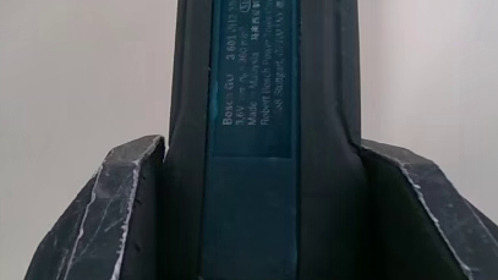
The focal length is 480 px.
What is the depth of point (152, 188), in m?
0.078
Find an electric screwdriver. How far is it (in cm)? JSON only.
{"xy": [266, 253], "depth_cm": 7.0}
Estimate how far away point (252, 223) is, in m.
0.071
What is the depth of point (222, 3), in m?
0.081
